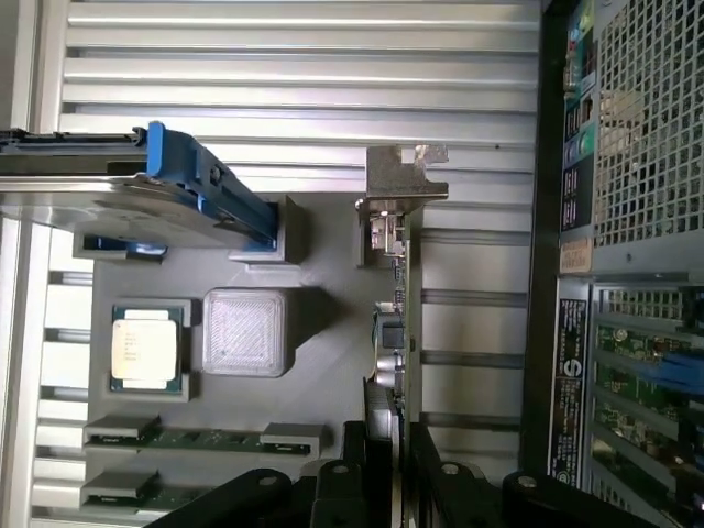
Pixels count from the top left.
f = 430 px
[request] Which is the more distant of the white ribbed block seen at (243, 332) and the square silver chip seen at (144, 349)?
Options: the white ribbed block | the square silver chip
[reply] the square silver chip
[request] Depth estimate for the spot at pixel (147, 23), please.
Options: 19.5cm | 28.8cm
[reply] 28.8cm
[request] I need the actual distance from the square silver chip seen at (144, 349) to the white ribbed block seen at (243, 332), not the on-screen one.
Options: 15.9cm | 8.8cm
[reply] 15.9cm
